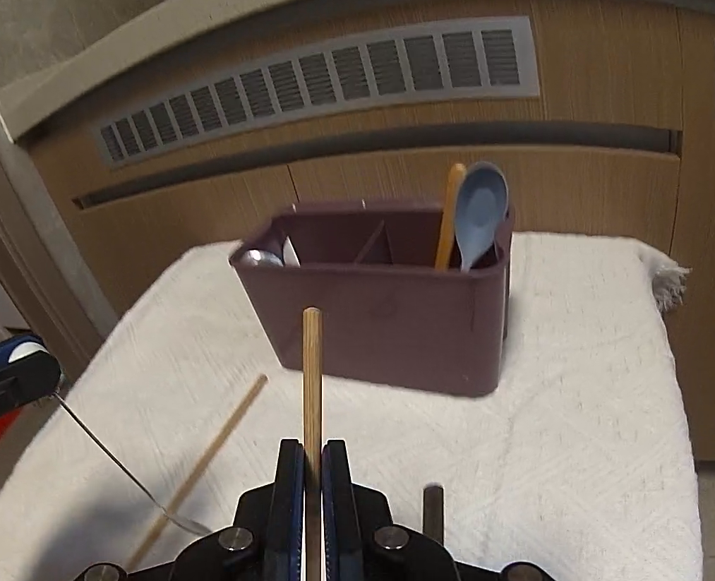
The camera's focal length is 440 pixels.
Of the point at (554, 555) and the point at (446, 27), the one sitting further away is the point at (446, 27).
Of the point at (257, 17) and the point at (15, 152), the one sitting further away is the point at (15, 152).
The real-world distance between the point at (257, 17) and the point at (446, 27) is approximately 19.7 cm.
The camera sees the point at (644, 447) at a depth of 22.1 cm.
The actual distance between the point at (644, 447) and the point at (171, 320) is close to 45.7 cm.
